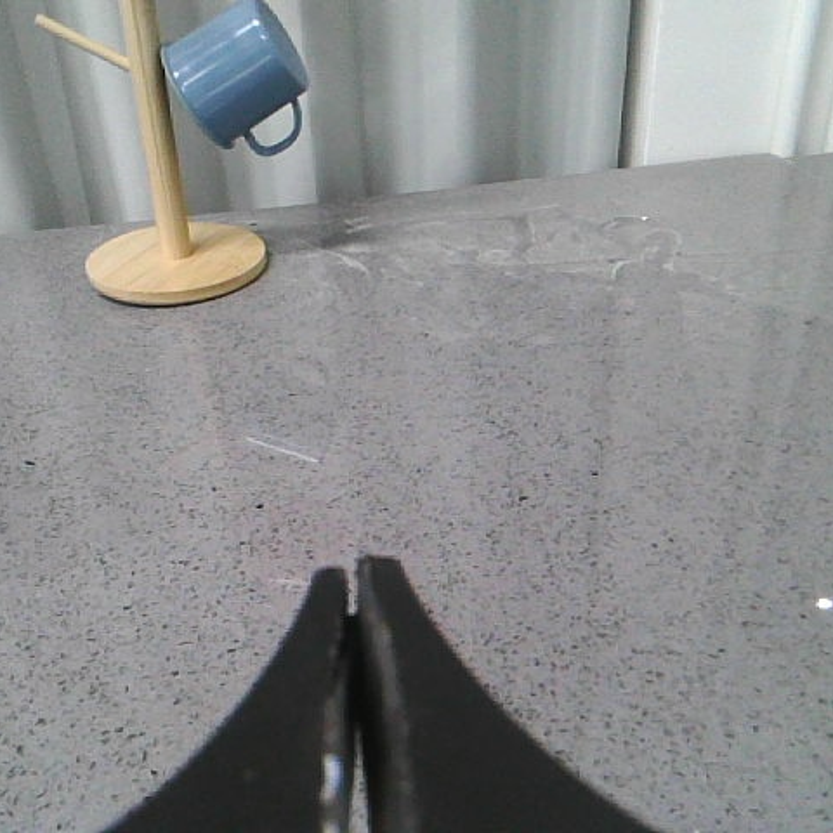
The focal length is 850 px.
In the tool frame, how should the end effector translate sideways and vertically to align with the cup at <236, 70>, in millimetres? Shift 67 millimetres to the left and 75 millimetres up.
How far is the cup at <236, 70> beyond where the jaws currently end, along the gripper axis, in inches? I'd say 17.2 inches.
